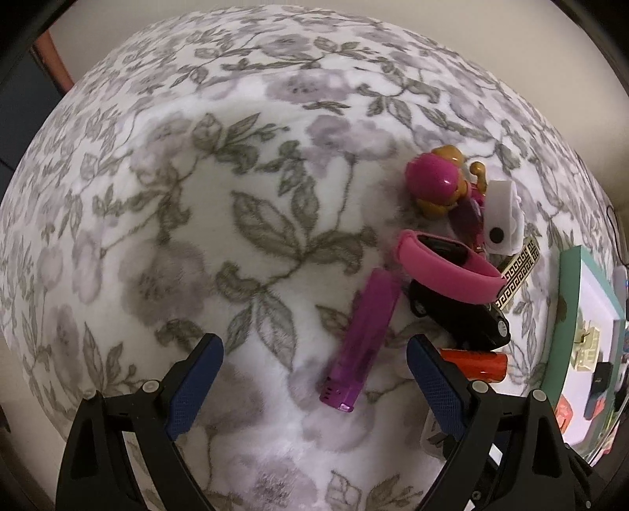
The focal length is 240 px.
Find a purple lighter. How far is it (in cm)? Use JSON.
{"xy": [364, 338], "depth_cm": 12.2}
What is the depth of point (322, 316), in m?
0.131
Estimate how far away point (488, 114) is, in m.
0.180
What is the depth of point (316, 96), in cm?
16.2
